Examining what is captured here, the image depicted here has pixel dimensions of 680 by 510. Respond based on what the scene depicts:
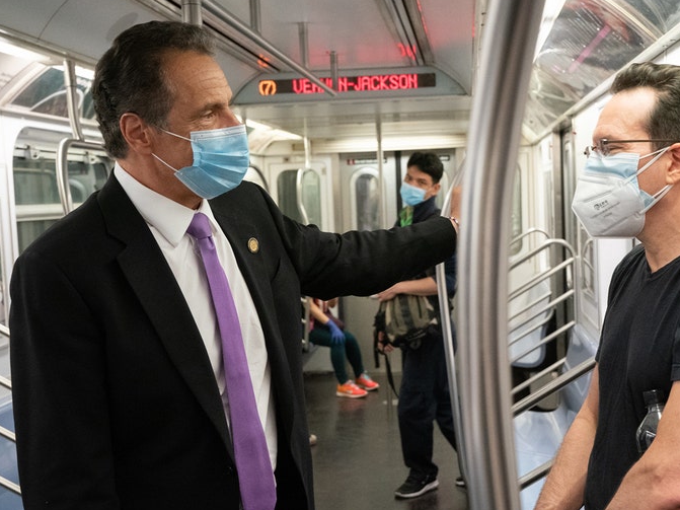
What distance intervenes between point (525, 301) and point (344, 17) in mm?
4944

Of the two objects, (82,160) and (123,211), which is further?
(82,160)

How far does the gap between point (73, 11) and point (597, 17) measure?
256cm

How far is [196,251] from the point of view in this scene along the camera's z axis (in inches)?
68.7

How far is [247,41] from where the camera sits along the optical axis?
501 cm

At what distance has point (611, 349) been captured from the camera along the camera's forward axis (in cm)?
153

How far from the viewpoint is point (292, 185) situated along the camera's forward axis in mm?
8681

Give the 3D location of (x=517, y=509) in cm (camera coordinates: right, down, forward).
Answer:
(15, 22, 66)

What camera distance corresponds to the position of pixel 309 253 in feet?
6.67

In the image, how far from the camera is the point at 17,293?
1.53 meters

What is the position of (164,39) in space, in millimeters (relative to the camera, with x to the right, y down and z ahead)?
(-384, -475, 1720)

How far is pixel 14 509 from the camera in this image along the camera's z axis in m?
4.53

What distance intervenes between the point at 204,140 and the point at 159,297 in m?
0.41

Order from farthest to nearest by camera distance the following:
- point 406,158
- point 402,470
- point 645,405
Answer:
point 406,158 > point 402,470 > point 645,405

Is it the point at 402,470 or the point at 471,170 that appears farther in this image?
the point at 402,470

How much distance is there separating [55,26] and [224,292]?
2890mm

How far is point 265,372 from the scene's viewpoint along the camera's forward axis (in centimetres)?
177

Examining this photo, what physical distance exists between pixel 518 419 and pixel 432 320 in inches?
48.9

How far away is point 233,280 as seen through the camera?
5.78ft

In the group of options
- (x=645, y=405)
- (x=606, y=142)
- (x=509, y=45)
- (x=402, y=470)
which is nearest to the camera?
(x=509, y=45)

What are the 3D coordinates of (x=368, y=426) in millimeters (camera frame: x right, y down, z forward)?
(242, 1452, 6526)

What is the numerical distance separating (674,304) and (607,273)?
338 centimetres

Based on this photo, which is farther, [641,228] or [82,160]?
[82,160]
